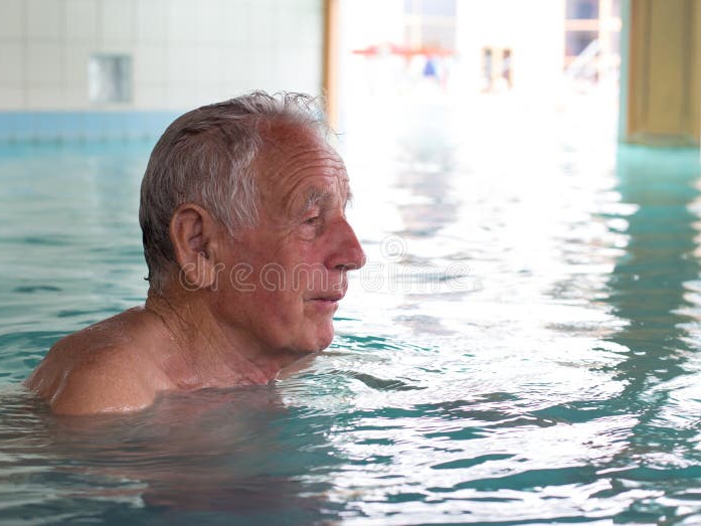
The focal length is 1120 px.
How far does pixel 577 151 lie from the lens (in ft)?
46.9

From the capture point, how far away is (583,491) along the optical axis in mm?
2243

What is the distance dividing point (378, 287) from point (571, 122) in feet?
54.3

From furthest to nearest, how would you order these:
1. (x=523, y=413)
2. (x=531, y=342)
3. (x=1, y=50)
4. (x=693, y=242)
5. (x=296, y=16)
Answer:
1. (x=296, y=16)
2. (x=1, y=50)
3. (x=693, y=242)
4. (x=531, y=342)
5. (x=523, y=413)

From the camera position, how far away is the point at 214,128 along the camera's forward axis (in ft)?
7.85

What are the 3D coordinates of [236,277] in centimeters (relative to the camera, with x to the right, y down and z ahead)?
(-25, 3, 248)

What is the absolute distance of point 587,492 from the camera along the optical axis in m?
2.24

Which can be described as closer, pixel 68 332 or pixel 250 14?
pixel 68 332

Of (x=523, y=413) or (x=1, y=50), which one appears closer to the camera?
(x=523, y=413)

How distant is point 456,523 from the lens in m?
2.07

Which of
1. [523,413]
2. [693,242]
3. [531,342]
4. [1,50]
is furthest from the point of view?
[1,50]

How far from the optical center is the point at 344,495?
7.20ft

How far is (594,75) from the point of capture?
2949cm

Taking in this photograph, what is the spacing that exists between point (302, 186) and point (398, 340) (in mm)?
1470

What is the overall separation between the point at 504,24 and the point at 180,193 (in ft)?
96.2

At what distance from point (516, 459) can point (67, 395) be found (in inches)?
38.6

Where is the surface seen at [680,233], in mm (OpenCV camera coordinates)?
(1976, -175, 6727)

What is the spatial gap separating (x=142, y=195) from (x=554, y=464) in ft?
3.51

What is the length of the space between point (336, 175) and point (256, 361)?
0.49 metres

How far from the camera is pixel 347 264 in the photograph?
2.45 meters

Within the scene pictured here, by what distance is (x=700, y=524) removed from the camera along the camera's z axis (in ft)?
6.79

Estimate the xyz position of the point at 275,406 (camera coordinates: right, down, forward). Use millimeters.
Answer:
(-188, 358, 2778)

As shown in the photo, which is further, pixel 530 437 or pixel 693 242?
pixel 693 242
